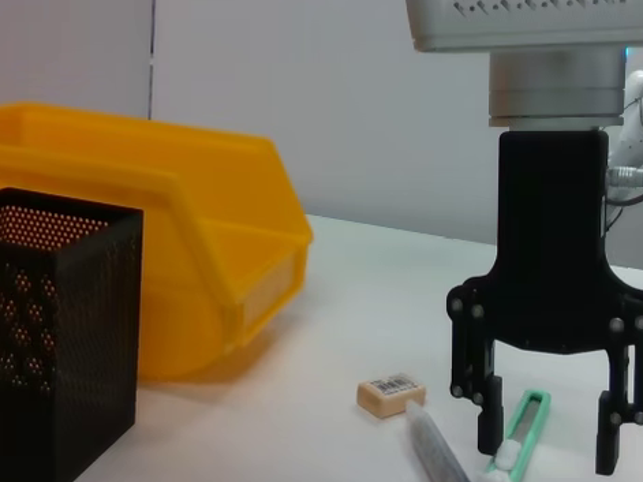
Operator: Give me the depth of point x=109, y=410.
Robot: 0.393m
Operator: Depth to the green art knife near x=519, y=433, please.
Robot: 0.433m
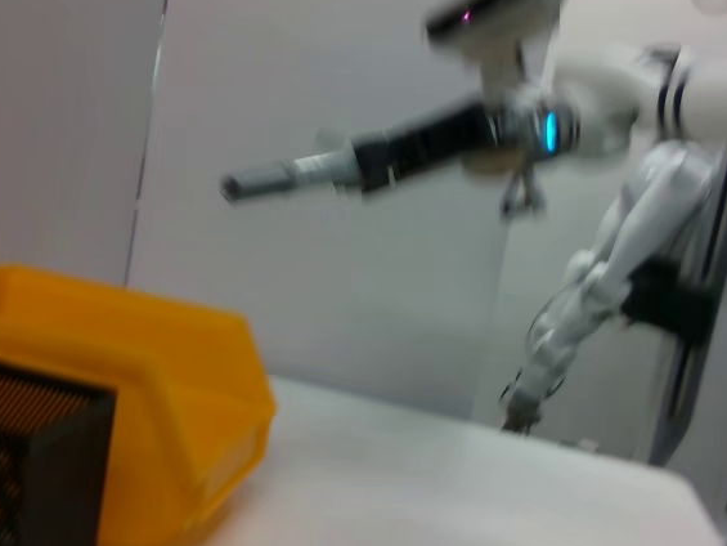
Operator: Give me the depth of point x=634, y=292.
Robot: 1.967m
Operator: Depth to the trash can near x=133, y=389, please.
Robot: 0.411m
